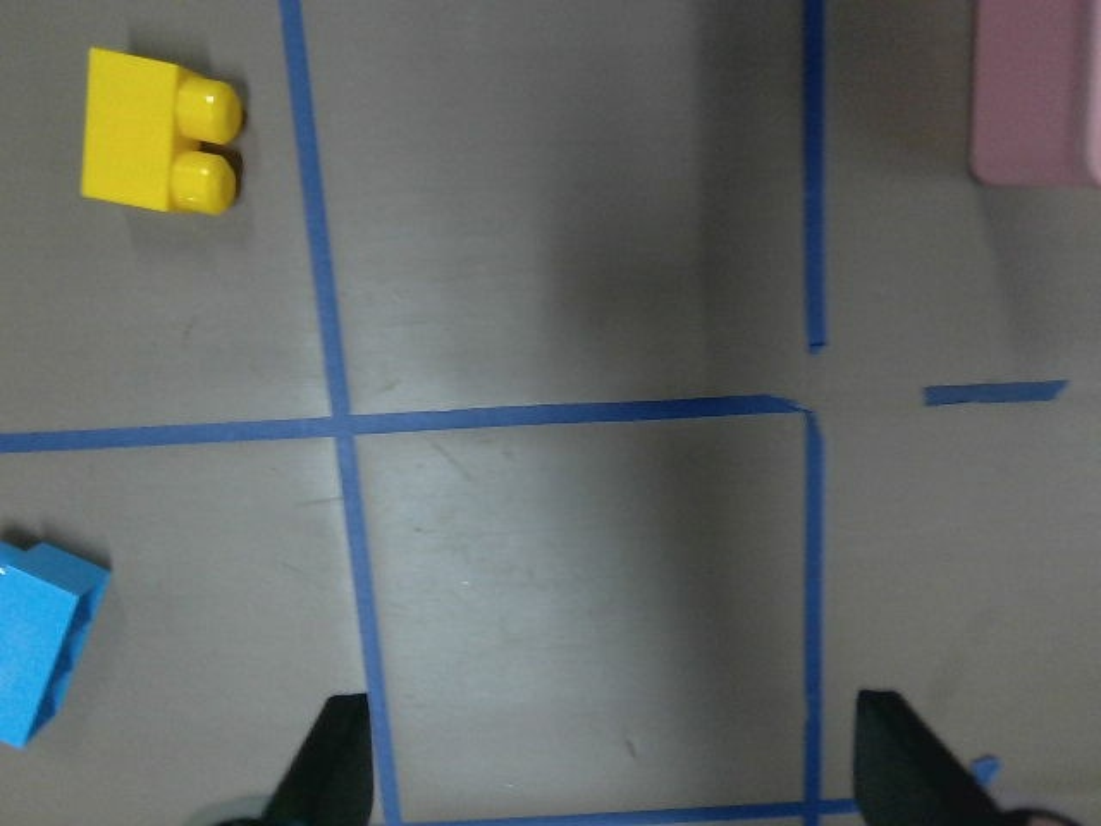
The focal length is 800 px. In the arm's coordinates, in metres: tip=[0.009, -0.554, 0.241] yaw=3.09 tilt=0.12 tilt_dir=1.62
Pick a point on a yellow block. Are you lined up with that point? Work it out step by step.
Yellow block: at (150, 119)
Where the gripper would land: (572, 414)
Offset right in the image ≈ -0.186 m
Offset up in the image ≈ 0.143 m
Image right, in the arm's axes = (cos(yaw), sin(yaw)) = (cos(3.09), sin(3.09)) = (-0.999, 0.052)
Image up, in the arm's axes = (-sin(yaw), cos(yaw)) = (-0.052, -0.999)
Move = offset right × image right + offset up × image up = -0.186 × (-0.999, 0.052) + 0.143 × (-0.052, -0.999) = (0.178, -0.153) m
Target = tip + move = (0.009, -0.554) + (0.178, -0.153) = (0.187, -0.707) m
Distance to move = √(0.178² + (-0.153)²) = 0.235 m
Lined up (within 0.02 m)? 0.235 ≥ 0.02, so no
